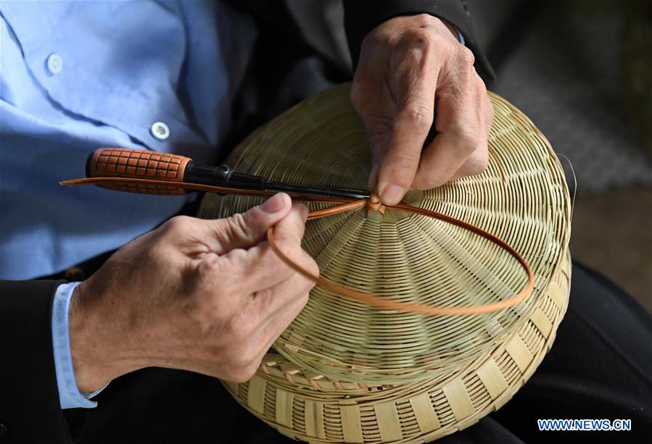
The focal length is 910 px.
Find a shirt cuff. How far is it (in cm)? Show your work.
Position in the image: (64, 352)
Edges: (58, 287), (74, 407)
Apparent size = √((74 − 58)² + (407 − 287)²) = 121 px
Actual size ≈ 7.4 cm
Distance = focal length × actual size / apparent size = 910 × 7.4 / 121 = 55.7 cm
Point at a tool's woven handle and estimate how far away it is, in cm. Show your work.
Position in the image: (138, 169)
Edges: (87, 163), (183, 174)
Apparent size = √((183 − 87)² + (174 − 163)²) = 97 px
Actual size ≈ 6.2 cm
Distance = focal length × actual size / apparent size = 910 × 6.2 / 97 = 58.2 cm
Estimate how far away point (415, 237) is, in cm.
58.4
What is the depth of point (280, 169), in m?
0.640
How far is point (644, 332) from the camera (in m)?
0.671
